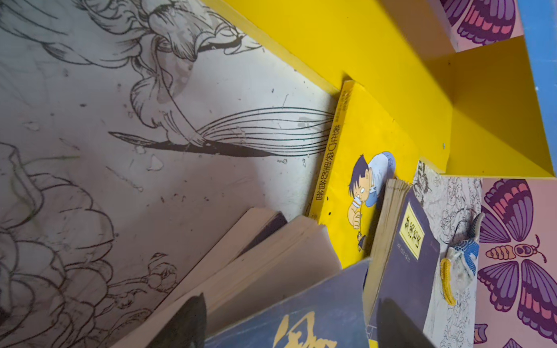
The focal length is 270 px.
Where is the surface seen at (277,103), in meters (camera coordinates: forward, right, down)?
(0.193, -0.001, -0.048)

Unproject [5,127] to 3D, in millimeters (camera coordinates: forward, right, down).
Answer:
(106, -103, -17)

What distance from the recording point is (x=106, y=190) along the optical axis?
127 millimetres

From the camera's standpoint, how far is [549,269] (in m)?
0.534

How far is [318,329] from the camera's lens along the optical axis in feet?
0.452

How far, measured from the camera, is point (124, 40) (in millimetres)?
130

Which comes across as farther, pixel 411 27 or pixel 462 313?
pixel 462 313

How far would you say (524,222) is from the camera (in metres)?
0.580

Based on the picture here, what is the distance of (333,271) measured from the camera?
149mm

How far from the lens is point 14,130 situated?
4.23 inches

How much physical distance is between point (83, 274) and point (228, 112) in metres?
0.103

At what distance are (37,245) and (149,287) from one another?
0.050 metres

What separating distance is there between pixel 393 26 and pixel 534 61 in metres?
0.175

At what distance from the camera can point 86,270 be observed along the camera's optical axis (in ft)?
0.406

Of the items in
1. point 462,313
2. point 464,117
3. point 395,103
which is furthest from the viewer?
point 462,313

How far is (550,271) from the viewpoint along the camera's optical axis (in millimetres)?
532

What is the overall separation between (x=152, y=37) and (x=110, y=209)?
0.270 ft

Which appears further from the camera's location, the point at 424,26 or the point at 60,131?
the point at 424,26

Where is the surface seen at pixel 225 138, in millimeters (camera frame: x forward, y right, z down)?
(167, -32, -21)

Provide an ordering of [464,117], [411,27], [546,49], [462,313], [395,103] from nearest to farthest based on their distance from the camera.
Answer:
[546,49]
[395,103]
[411,27]
[464,117]
[462,313]

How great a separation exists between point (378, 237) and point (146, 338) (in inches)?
7.60

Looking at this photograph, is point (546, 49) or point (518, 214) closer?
point (546, 49)

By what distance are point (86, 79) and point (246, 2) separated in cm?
9.7
